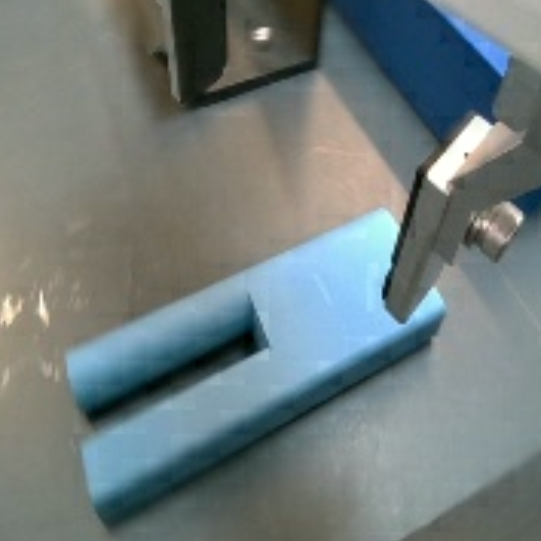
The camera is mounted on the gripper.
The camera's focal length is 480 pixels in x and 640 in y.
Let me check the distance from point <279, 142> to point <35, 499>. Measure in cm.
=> The 3D distance between point <279, 142> and point <35, 499> comes to 18 cm.
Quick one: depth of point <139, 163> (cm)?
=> From the viewpoint of this photo, point <139, 163> is 26 cm away.
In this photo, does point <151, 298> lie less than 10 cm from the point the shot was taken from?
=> Nope.
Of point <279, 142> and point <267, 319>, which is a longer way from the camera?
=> Ranking point <279, 142> and point <267, 319> by depth, the farther comes out as point <279, 142>.
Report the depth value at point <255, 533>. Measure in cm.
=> Along the camera's viewing axis, point <255, 533> is 18 cm out.
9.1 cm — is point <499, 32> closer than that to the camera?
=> Yep.
